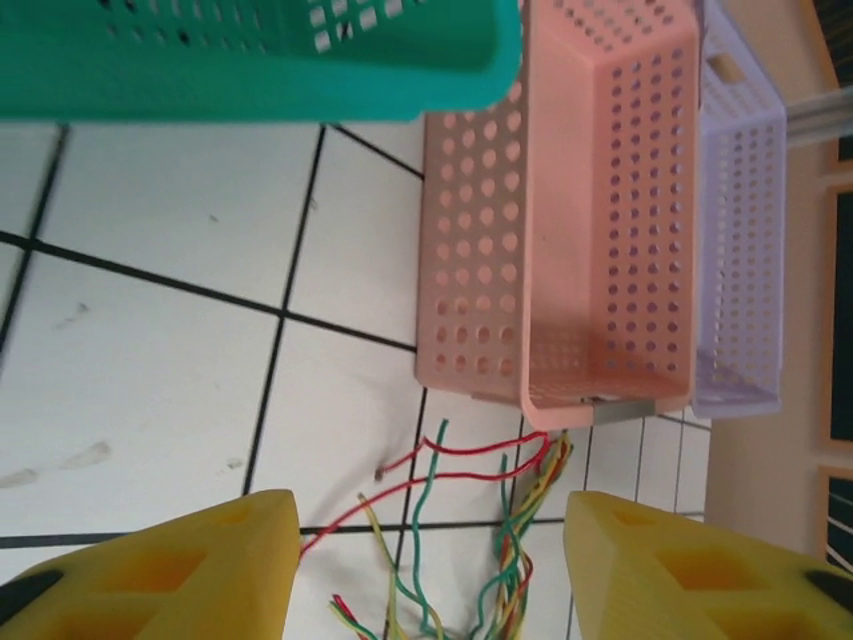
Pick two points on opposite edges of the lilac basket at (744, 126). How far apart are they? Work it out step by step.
Actual size ~ 33.7 cm
Edge pixels: (736, 416), (747, 45)
Size in the image = sqrt((747 - 736)**2 + (416 - 45)**2) = 371 px
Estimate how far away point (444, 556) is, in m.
0.321
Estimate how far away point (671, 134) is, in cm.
39.7
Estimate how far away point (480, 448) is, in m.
0.331
